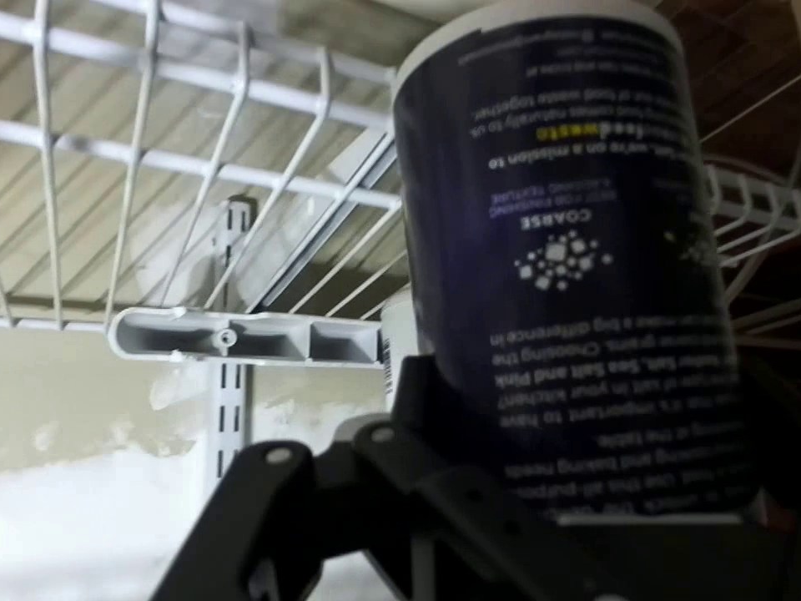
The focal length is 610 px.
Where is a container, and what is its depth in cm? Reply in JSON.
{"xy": [564, 234], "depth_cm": 12.6}
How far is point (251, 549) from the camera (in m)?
0.09
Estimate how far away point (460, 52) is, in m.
0.14
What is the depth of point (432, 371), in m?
0.14
